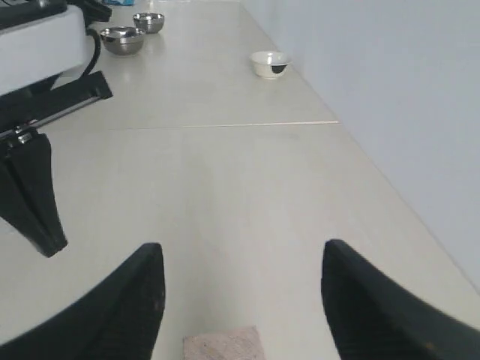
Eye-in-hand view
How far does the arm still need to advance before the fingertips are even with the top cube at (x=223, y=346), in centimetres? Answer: 4 cm.
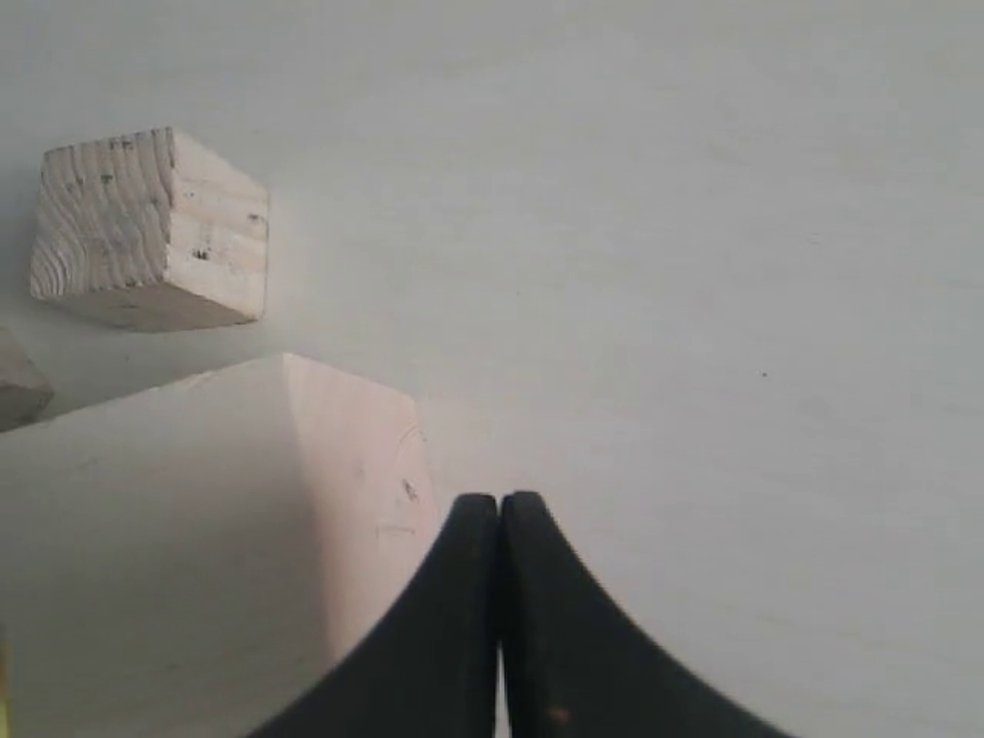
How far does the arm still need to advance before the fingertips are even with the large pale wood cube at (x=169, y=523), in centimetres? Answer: 5 cm.
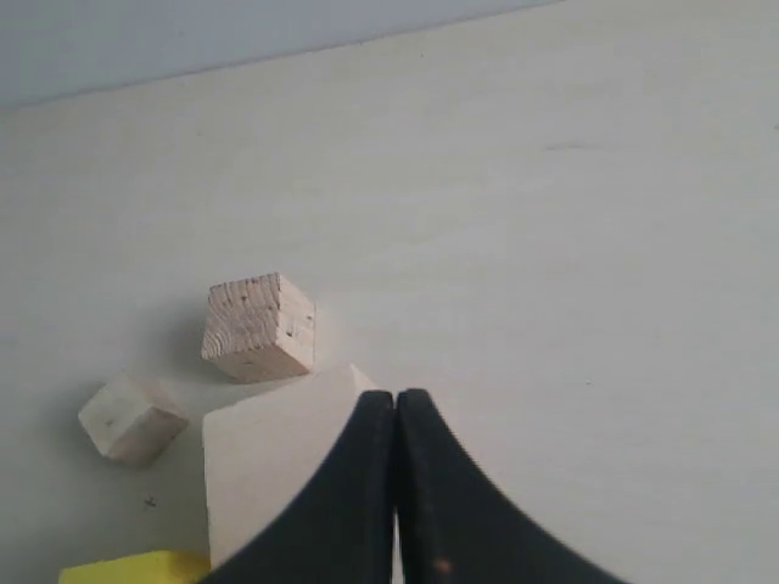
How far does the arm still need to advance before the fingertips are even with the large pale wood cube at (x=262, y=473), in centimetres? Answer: 12 cm.
